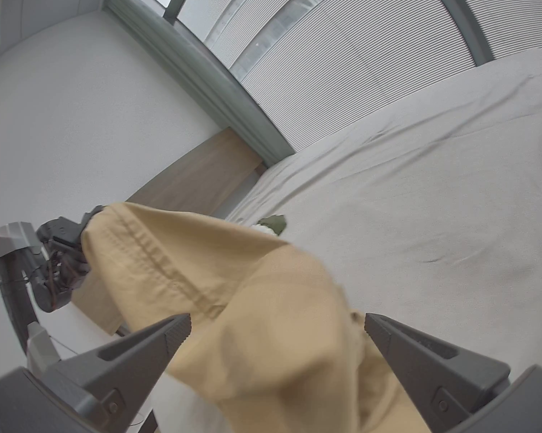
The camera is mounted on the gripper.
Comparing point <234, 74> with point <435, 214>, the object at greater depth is point <234, 74>.
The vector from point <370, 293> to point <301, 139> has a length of 126.8 cm.
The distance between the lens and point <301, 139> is 129.2 cm.
